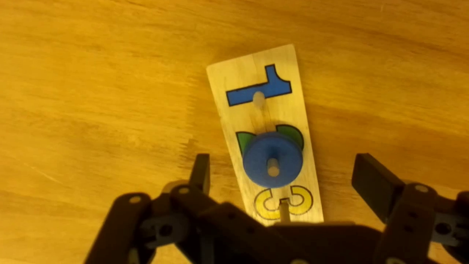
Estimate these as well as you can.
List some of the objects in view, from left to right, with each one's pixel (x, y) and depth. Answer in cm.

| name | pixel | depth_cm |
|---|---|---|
| wooden number peg board | [258, 97] | 17.2 |
| blue wooden disc | [264, 146] | 17.1 |

